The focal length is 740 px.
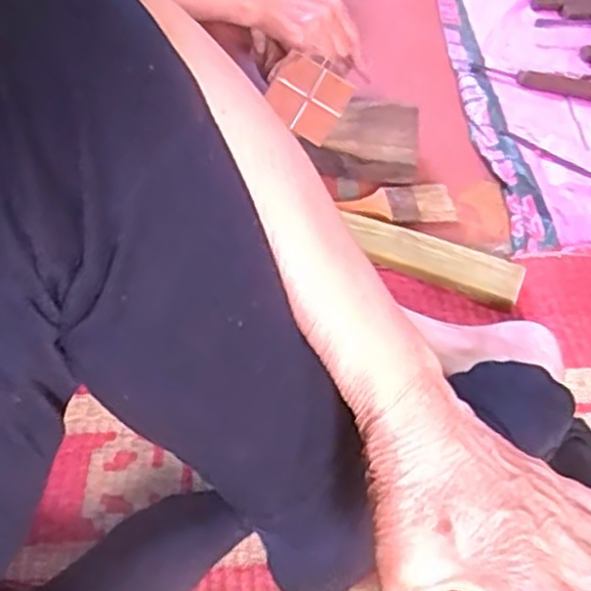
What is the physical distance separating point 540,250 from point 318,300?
0.427 meters

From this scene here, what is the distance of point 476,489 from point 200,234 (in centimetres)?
16.5

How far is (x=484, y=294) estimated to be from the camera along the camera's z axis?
2.130ft

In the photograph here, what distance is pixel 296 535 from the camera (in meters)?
0.423

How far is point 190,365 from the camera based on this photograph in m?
0.285

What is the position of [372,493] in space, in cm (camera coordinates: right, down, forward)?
(3.4, 8.6, 34.1)

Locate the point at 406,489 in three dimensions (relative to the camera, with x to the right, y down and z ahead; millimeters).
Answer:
(47, 81, 329)

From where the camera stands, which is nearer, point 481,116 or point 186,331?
point 186,331

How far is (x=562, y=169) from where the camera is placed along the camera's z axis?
2.492 ft

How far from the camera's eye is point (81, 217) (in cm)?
21.7

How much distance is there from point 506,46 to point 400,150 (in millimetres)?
308

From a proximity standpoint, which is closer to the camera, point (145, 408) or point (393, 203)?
point (145, 408)

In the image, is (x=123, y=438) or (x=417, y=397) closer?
(x=417, y=397)

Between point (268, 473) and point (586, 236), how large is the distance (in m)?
0.468

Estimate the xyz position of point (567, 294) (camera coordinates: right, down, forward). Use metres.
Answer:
(0.237, -0.002, 0.661)

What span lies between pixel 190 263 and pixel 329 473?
0.177 meters

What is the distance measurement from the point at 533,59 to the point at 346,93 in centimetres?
33.8

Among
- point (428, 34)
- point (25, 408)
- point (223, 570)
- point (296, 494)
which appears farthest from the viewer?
point (428, 34)

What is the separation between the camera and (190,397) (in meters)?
0.299

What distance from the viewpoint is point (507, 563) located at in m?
0.316

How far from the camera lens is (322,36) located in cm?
73.0

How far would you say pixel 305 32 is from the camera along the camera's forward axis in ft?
2.380

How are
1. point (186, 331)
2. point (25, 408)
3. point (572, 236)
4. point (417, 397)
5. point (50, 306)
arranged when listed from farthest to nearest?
1. point (572, 236)
2. point (417, 397)
3. point (25, 408)
4. point (186, 331)
5. point (50, 306)
